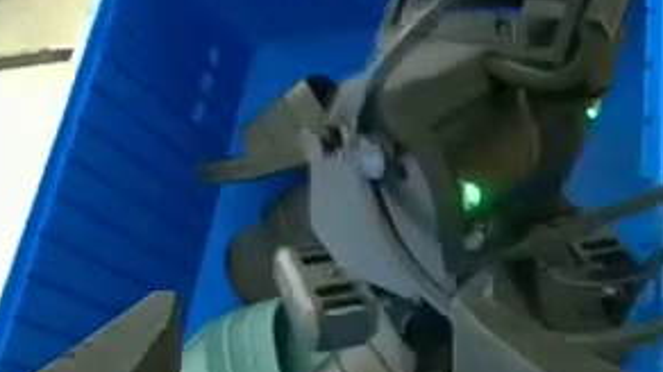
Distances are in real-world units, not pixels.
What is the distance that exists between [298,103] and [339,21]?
0.169 m

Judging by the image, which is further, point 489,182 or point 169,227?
point 169,227

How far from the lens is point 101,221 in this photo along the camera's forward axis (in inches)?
22.27

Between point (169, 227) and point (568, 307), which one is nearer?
point (568, 307)

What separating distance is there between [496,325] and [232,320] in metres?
0.486

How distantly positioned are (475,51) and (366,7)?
0.482 metres

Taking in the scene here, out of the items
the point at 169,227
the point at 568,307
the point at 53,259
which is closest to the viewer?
the point at 568,307

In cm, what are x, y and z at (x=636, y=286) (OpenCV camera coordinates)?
(11.7, 3.9, 29.5)

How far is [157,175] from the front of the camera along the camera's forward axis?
0.624 m

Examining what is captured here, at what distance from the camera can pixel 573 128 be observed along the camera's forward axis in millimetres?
233

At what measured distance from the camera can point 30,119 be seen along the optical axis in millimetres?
2869

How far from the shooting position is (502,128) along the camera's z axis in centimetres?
22.9

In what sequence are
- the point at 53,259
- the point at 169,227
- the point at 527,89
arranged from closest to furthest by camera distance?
1. the point at 527,89
2. the point at 53,259
3. the point at 169,227

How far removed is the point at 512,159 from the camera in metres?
0.230

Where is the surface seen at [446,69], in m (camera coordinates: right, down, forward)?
(0.034, -0.035, 0.226)

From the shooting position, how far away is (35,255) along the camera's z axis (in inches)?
19.99

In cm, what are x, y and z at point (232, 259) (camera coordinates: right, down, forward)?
(-8.6, 6.3, 62.6)

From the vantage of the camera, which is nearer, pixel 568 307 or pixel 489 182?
pixel 489 182

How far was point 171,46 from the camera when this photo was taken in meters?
0.653

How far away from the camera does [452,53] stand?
231mm

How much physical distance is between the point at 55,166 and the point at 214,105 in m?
0.198

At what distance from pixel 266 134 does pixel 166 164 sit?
10.0 centimetres

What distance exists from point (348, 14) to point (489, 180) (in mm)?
506
